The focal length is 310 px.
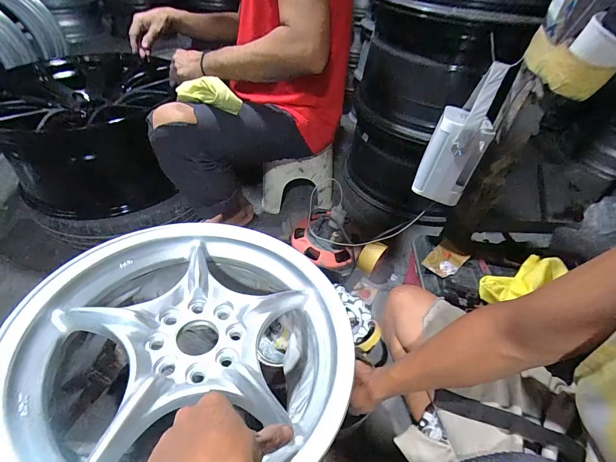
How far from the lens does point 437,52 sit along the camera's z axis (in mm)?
701

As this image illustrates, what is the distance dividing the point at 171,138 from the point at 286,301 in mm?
367

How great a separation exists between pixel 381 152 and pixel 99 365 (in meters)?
0.86

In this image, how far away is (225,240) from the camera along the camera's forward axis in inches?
21.60

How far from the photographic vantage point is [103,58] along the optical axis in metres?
0.85

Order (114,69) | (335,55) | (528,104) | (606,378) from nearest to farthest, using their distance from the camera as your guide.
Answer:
(606,378) < (528,104) < (335,55) < (114,69)

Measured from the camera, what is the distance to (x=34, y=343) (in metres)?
0.37

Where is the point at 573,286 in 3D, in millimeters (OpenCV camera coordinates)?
(246, 52, 288)

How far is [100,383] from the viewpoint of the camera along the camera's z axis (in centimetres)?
47.9

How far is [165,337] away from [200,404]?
180mm

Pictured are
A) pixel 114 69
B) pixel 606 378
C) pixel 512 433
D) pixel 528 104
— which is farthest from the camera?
pixel 114 69

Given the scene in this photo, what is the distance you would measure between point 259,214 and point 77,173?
49.2cm

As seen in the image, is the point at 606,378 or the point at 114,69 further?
the point at 114,69

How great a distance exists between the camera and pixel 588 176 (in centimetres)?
110.3

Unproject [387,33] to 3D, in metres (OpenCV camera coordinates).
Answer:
(0.201, -0.501, 0.786)

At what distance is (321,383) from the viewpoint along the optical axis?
415mm

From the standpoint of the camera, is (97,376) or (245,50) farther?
(245,50)

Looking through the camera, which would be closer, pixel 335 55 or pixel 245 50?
pixel 245 50

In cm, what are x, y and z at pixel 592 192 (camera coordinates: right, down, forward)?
(104.3, -14.0, 114.0)

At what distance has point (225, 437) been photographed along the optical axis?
0.709ft

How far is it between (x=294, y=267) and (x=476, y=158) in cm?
41.3

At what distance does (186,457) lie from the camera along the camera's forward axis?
206 millimetres

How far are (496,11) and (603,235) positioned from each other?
1.925 feet
